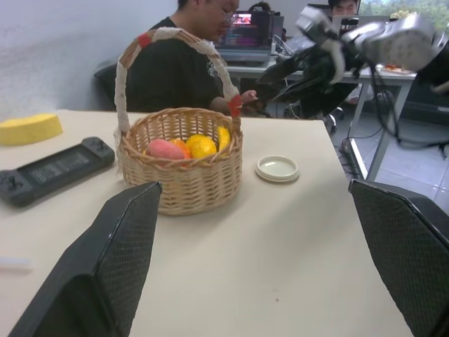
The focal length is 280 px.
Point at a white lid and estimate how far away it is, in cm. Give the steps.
Position in the image: (279, 168)
Endpoints: (256, 168), (298, 168)
Size in pixels = 298 - 256 = 42 px
True size ≈ 8.0 cm
Distance from the camera = focal length × true size / size in pixels = 280 × 8.0 / 42 = 53.3 cm
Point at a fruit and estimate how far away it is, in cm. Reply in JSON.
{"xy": [178, 142], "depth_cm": 48.2}
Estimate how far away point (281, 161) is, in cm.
55.6
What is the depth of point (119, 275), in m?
0.064
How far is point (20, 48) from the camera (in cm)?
69.7
